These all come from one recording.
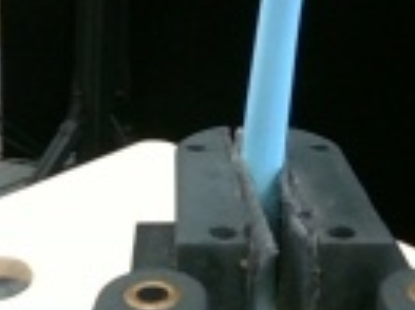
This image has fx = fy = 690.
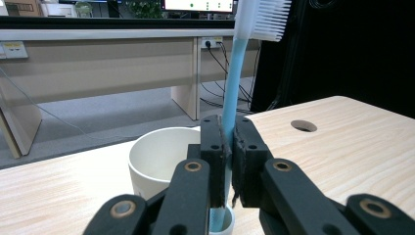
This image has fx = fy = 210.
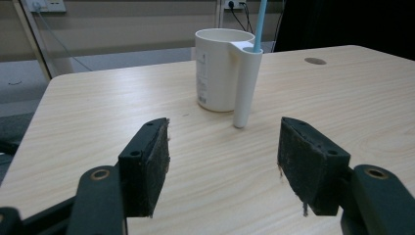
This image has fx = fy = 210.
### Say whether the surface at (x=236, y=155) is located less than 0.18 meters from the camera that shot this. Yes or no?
No

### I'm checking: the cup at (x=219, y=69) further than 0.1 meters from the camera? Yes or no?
Yes

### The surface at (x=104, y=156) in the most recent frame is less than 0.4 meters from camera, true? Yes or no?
Yes

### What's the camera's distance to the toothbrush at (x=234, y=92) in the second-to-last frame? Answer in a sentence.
The camera sees the toothbrush at (x=234, y=92) in the second-to-last frame at a depth of 0.09 meters.

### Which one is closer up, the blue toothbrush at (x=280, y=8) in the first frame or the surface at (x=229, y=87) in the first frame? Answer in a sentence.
In the depth comparison of the blue toothbrush at (x=280, y=8) in the first frame and the surface at (x=229, y=87) in the first frame, the closer one is the blue toothbrush at (x=280, y=8) in the first frame.

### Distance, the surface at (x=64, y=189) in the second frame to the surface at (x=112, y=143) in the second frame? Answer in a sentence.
From the surface at (x=64, y=189) in the second frame to the surface at (x=112, y=143) in the second frame it is 1.35 meters.

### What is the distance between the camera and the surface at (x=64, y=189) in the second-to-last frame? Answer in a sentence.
By my estimate, the surface at (x=64, y=189) in the second-to-last frame is 0.26 meters from the camera.

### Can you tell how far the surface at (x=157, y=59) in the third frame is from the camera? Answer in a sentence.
From the lens, the surface at (x=157, y=59) in the third frame is about 1.73 meters away.

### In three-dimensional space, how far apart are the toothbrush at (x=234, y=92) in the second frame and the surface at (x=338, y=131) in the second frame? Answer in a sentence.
Between the toothbrush at (x=234, y=92) in the second frame and the surface at (x=338, y=131) in the second frame, the distance is 0.40 meters.

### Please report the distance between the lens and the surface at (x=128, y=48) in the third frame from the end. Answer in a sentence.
The surface at (x=128, y=48) in the third frame from the end lies at roughly 1.49 meters from the camera.

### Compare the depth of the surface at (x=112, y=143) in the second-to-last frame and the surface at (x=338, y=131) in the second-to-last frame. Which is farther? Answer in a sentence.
Between the surface at (x=112, y=143) in the second-to-last frame and the surface at (x=338, y=131) in the second-to-last frame, the more distant from the lens is the surface at (x=112, y=143) in the second-to-last frame.

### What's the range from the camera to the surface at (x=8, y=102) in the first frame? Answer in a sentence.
Along the camera's viewing axis, the surface at (x=8, y=102) in the first frame is 1.54 meters out.

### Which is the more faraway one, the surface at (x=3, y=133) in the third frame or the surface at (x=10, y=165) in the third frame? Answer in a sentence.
Of the surface at (x=3, y=133) in the third frame and the surface at (x=10, y=165) in the third frame, the one sitting further away is the surface at (x=3, y=133) in the third frame.

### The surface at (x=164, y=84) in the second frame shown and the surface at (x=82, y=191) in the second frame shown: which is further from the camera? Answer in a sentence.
As for the surface at (x=164, y=84) in the second frame shown and the surface at (x=82, y=191) in the second frame shown, the farther away is the surface at (x=164, y=84) in the second frame shown.

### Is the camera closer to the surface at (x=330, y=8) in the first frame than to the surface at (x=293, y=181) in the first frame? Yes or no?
No

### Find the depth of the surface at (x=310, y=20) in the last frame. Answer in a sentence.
Relative to the camera, the surface at (x=310, y=20) in the last frame sits at a depth of 1.34 meters.

